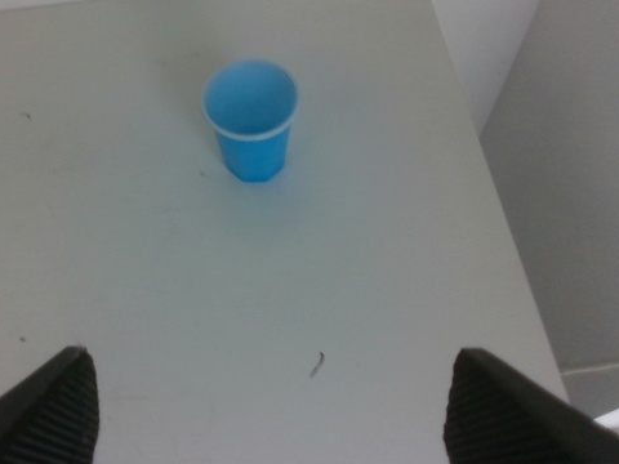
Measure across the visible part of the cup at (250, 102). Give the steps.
Real size: about 9.2 cm
Edge pixels: (250, 59), (250, 181)
Size in the image = 181 - 59 = 122 px
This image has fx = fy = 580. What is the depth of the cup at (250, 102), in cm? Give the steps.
Distance = focal length * real size / size in the image = 580 * 9.2 / 122 = 43.7 cm
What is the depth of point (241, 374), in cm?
40.0
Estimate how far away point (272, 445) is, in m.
0.377
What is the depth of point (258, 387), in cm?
39.4
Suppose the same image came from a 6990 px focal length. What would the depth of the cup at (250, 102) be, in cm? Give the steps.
Distance = focal length * real size / size in the image = 6990 * 9.2 / 122 = 527.1 cm
